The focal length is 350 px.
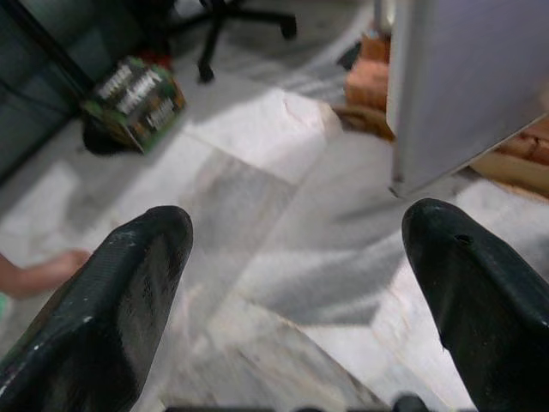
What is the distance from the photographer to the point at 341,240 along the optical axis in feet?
2.673

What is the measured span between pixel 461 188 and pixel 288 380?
576mm

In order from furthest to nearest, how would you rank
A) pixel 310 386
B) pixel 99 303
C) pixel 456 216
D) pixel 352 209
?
pixel 352 209 → pixel 310 386 → pixel 456 216 → pixel 99 303

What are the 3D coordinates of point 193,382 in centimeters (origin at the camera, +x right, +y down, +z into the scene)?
(-18.2, 38.5, 75.2)

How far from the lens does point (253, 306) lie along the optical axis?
79.3cm

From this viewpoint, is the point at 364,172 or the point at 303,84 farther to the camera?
the point at 303,84

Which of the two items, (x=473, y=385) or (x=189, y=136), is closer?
(x=473, y=385)

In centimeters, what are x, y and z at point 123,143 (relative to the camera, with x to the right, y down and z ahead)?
(-48.6, -19.7, 109.7)

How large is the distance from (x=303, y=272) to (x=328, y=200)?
19.5 centimetres

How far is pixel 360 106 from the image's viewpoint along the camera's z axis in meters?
0.912

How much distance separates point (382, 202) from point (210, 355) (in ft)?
1.738

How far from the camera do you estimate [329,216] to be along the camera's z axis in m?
0.852

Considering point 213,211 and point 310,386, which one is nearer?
point 310,386

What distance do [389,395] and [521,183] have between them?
531 mm

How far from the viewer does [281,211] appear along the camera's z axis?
892 mm

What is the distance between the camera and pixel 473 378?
0.072 m

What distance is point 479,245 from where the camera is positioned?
70mm

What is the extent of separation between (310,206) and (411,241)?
2.577 ft

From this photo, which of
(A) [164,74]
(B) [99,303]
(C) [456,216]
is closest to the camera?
(B) [99,303]

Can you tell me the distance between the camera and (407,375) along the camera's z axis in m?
0.648

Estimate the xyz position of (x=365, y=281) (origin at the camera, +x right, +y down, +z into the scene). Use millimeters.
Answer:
(193, 164, 754)

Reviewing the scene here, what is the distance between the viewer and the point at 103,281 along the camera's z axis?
0.200 feet

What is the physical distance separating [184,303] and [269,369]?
261 millimetres
